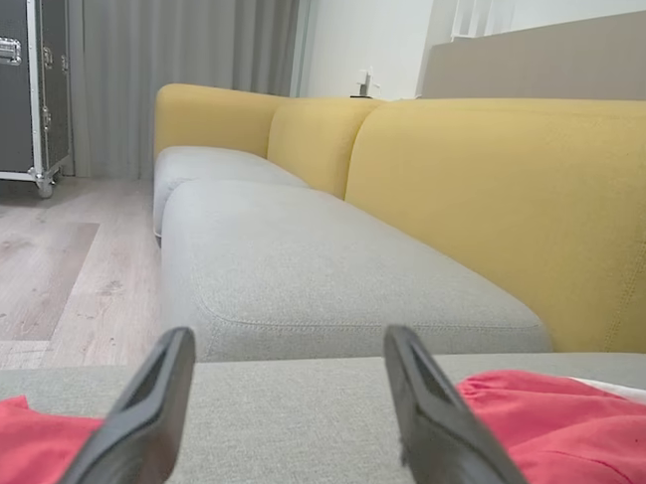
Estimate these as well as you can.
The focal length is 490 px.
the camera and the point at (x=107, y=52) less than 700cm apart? yes
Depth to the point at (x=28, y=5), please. I'd say 207.9cm.
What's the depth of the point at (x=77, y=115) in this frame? Somewhere near 321.9cm.
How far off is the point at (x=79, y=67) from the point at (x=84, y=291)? My estimate is 233.2cm.
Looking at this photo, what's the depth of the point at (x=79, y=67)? About 316.5cm from the camera.
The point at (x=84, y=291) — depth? It's 140.9cm away.
